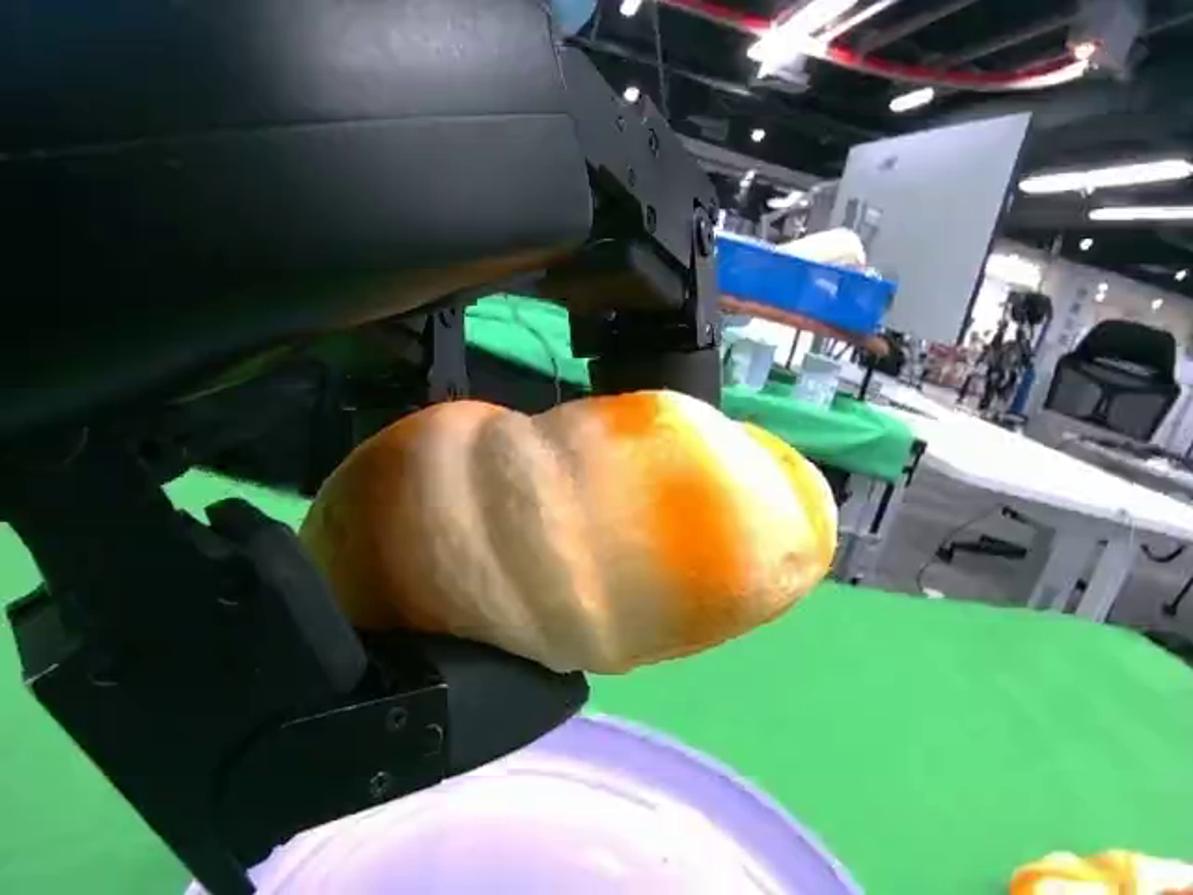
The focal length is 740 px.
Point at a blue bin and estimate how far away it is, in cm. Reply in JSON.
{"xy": [802, 280], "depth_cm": 93.1}
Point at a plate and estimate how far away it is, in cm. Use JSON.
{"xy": [562, 821], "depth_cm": 25.7}
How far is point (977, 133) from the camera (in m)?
1.163
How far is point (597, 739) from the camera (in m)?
0.281
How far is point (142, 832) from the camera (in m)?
0.217
